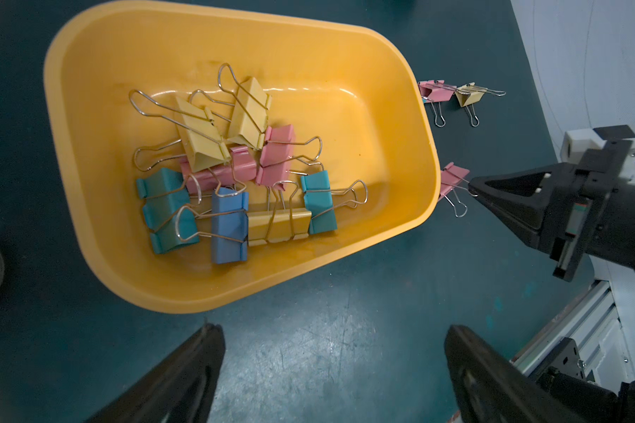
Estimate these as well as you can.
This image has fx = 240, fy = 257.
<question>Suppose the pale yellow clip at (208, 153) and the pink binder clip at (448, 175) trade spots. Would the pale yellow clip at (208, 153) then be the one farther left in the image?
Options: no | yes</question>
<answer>no</answer>
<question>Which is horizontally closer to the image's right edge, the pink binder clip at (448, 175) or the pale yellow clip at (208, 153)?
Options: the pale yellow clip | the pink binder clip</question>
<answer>the pink binder clip</answer>
